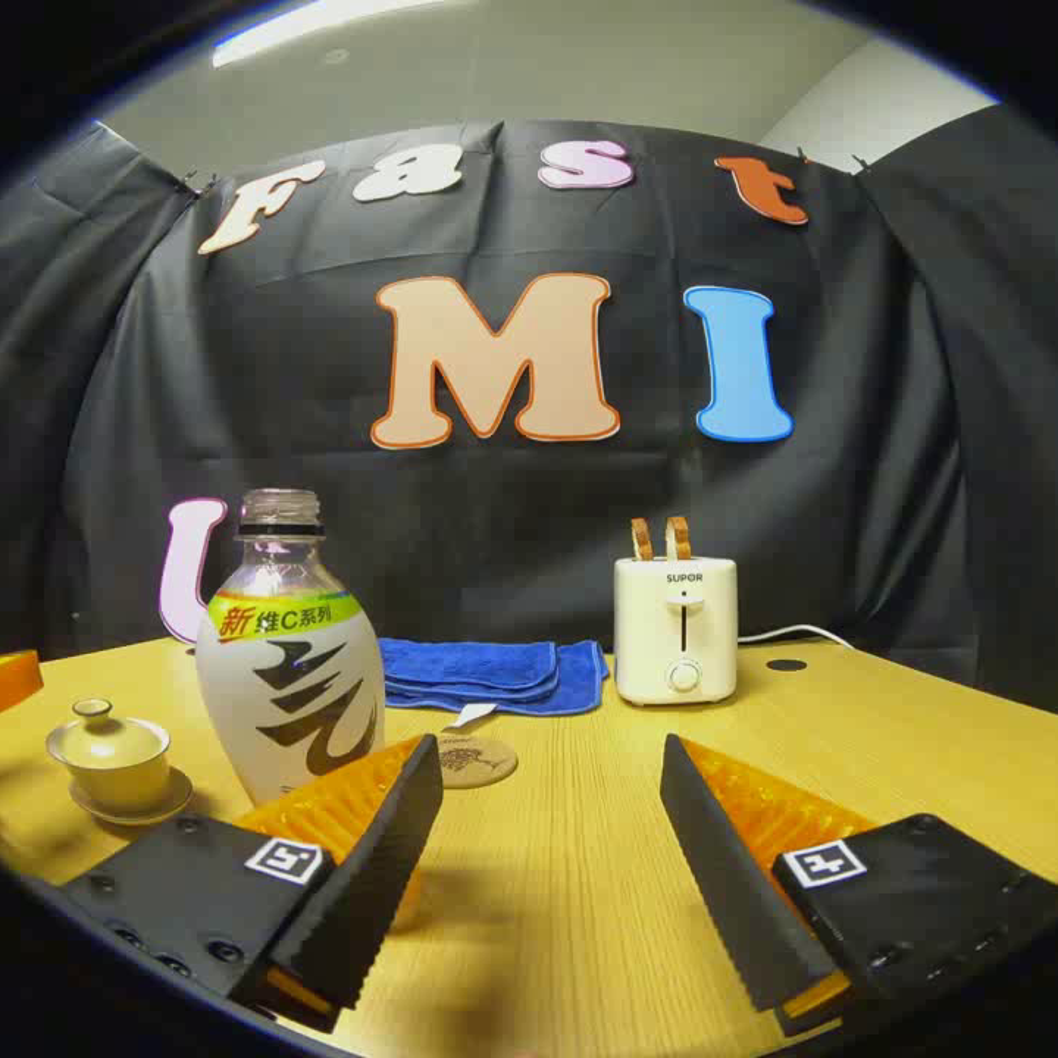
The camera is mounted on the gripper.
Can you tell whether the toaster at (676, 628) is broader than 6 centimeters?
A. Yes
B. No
A

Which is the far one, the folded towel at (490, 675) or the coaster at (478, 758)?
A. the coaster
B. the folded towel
B

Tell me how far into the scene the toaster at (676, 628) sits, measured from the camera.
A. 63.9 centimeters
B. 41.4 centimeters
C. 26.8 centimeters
B

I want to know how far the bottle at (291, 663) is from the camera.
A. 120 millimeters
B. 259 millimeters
A

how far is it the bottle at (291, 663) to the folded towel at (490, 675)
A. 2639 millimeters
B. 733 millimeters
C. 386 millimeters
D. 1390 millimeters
C

